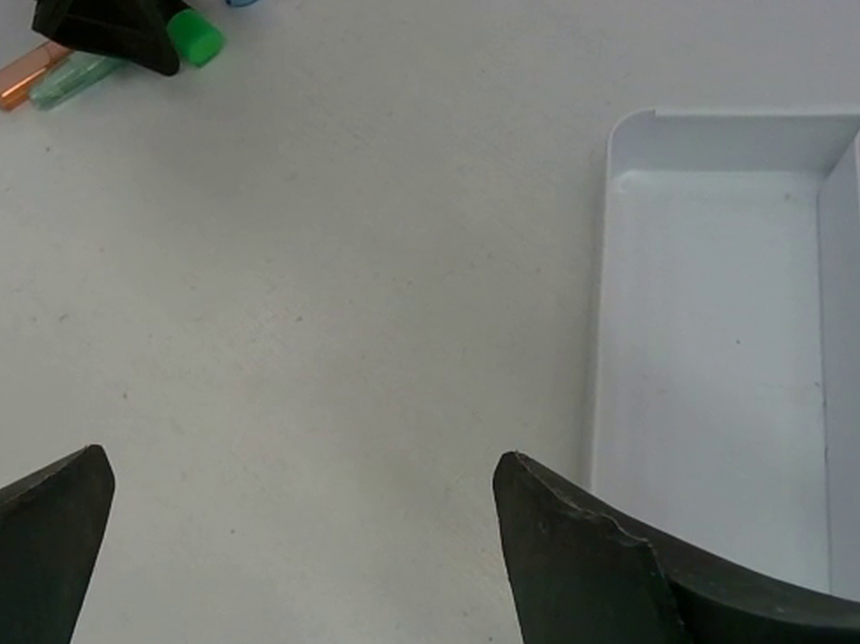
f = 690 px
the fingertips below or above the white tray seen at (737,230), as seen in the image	Below
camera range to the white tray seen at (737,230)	31.4 centimeters
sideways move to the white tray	Right 19.1 centimeters
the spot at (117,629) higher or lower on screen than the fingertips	Lower
